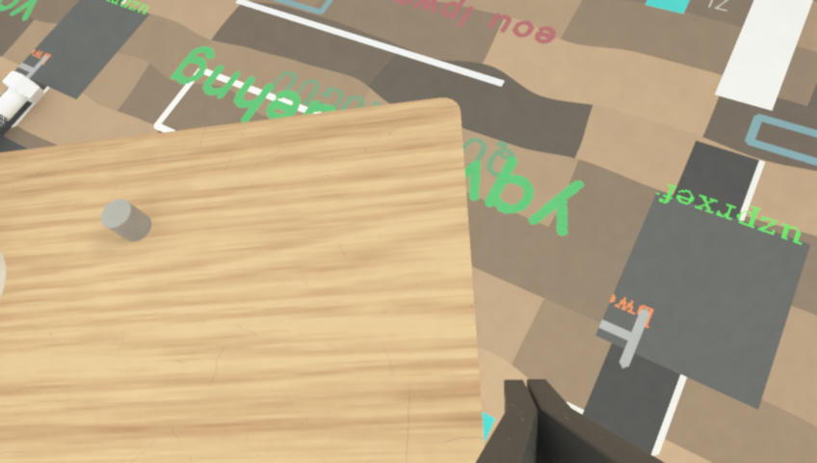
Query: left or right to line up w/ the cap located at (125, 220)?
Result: Left
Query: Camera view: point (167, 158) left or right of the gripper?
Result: Left
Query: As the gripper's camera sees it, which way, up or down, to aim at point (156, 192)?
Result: Up
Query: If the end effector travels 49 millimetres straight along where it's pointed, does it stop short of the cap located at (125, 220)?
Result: Yes
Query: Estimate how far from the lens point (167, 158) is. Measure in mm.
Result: 269 millimetres
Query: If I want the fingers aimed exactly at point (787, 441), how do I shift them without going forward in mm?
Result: Right: 91 millimetres / down: 24 millimetres
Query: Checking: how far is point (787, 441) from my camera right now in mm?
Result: 176 millimetres
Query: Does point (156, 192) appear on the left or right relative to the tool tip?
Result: Left
